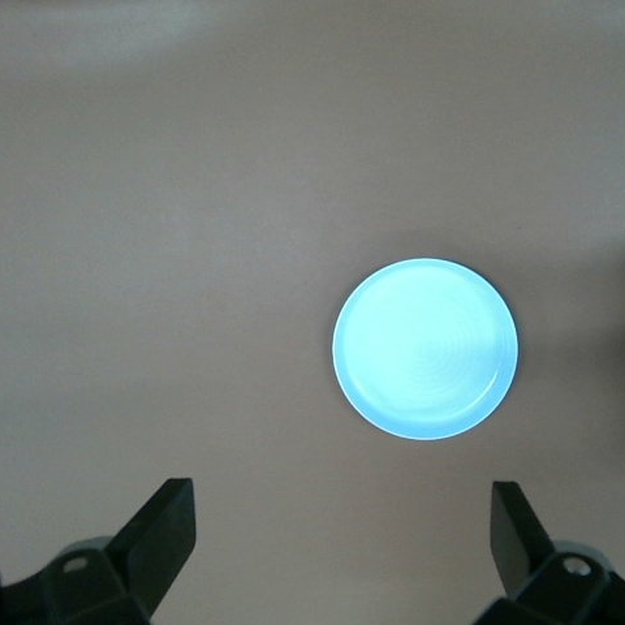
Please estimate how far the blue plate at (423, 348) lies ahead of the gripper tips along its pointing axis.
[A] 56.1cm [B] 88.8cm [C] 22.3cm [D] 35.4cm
D
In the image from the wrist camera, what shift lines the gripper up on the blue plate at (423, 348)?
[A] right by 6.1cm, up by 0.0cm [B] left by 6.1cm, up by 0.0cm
A
